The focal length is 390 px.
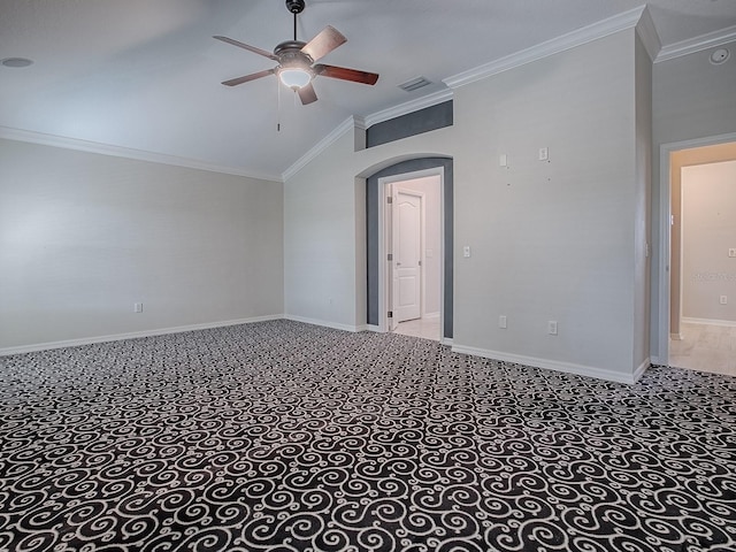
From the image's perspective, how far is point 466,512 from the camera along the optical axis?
1.72 meters

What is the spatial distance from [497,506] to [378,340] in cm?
359

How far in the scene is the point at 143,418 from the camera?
9.04ft

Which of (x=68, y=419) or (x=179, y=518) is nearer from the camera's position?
(x=179, y=518)

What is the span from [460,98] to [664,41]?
1928mm

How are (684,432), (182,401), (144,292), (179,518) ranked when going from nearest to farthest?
(179,518) → (684,432) → (182,401) → (144,292)

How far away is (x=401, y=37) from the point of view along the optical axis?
3773mm

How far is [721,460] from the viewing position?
7.00 ft

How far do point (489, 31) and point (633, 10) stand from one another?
3.79 feet

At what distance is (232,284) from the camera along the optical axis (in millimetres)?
6648

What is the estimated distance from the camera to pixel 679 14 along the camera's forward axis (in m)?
3.30

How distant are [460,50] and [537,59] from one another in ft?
2.53

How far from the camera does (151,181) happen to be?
571 centimetres

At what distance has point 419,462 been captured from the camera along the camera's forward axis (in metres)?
2.13

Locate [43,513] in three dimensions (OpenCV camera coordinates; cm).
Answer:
(-144, 105, 172)

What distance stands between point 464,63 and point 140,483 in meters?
4.58

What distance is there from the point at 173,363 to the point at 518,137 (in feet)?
14.4

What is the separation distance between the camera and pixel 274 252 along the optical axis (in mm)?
7207

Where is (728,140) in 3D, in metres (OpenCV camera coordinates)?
(3.29, -1.23, 3.54)

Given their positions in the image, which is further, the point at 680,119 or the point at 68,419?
the point at 680,119

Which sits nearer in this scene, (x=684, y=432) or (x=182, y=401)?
(x=684, y=432)

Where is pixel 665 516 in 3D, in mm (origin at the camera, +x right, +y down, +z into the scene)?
(1288, 1044, 1681)

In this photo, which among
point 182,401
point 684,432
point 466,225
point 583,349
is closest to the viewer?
point 684,432
